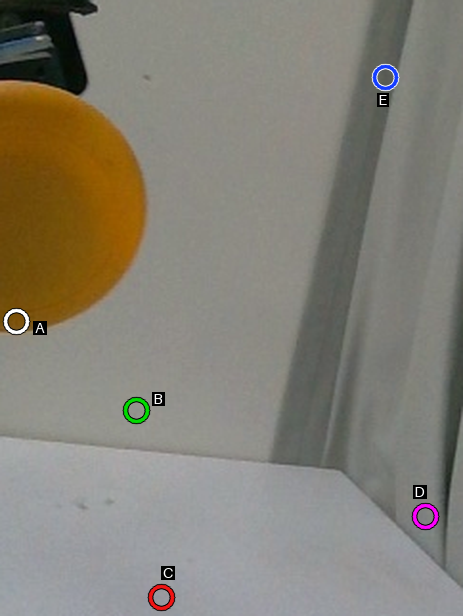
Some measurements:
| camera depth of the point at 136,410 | 92.3 cm |
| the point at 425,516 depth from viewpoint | 77.2 cm |
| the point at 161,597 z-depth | 62.1 cm |
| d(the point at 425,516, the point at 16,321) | 73.3 cm |
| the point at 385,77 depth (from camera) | 91.2 cm |
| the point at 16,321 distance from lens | 10.4 cm |
